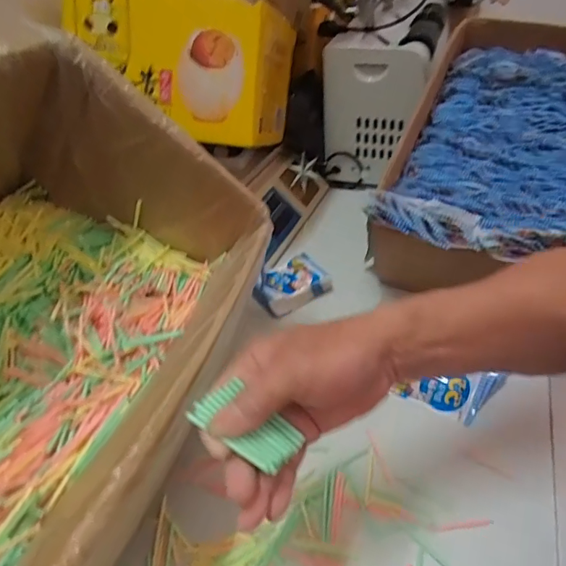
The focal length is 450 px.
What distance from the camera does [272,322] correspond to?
0.63 meters

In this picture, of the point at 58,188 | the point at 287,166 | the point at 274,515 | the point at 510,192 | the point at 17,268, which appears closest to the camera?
the point at 274,515

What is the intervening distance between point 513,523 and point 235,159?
65.1 cm

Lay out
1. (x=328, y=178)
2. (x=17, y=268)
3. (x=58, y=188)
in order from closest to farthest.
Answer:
(x=17, y=268) < (x=58, y=188) < (x=328, y=178)

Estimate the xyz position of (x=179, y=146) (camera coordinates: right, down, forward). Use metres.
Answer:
(-0.106, -0.140, 0.470)

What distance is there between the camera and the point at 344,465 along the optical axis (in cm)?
46.2

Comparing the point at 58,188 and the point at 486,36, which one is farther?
the point at 486,36

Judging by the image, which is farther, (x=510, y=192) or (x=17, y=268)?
(x=510, y=192)

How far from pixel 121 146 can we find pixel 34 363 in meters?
0.23

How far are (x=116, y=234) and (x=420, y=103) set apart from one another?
0.59 metres

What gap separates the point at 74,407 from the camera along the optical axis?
1.324 ft

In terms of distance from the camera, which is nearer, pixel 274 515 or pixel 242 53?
pixel 274 515

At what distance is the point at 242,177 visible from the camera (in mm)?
813

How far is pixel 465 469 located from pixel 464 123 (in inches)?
20.31

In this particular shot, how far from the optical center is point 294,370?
0.889 ft

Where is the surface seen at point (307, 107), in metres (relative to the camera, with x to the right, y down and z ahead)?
(0.046, -0.329, 0.853)

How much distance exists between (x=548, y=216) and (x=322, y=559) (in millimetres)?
494

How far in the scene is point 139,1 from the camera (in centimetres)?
57.2

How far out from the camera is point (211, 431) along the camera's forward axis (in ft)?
0.88

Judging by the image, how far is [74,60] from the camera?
43.6cm

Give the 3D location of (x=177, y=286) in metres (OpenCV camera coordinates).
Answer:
(-0.122, 0.005, 0.531)

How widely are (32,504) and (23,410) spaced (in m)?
0.09

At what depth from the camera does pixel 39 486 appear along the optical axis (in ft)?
1.20
